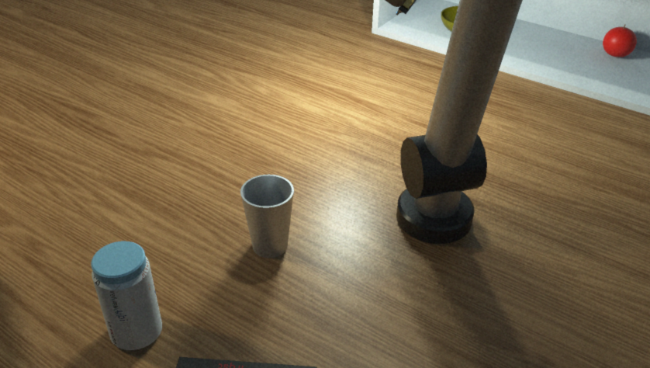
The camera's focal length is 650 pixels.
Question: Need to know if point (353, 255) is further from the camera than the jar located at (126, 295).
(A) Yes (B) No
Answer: (A)

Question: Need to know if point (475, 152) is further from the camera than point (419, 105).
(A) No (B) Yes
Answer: (A)

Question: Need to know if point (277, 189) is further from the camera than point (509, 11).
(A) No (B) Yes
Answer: (B)

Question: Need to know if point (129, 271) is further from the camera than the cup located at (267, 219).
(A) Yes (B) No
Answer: (B)

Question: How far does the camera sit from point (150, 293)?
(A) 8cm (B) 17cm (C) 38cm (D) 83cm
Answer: (D)

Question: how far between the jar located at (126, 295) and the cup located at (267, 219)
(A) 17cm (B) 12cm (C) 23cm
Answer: (C)

